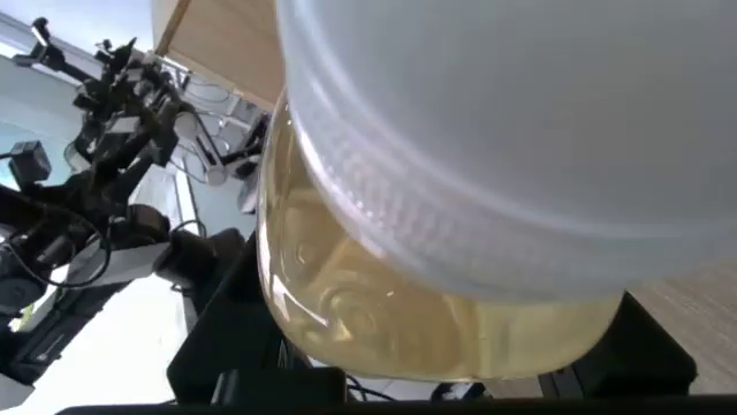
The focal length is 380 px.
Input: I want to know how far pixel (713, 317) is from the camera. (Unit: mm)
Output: 236 mm.
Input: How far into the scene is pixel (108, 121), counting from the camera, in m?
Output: 1.464 m.
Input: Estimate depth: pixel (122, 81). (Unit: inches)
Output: 65.7 in.
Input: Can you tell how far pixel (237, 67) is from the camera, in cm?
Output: 76.0 cm.
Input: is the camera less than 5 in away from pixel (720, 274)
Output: No.
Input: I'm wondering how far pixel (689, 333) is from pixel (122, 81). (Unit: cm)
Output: 203.6 cm.
